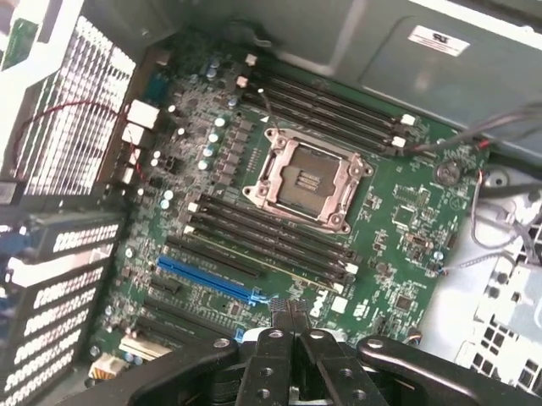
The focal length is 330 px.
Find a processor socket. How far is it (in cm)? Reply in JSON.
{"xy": [309, 178], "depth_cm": 30.6}
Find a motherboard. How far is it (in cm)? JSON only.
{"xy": [279, 189], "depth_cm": 30.5}
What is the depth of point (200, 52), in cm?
30.6
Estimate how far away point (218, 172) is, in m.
0.309
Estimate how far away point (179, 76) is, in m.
0.307
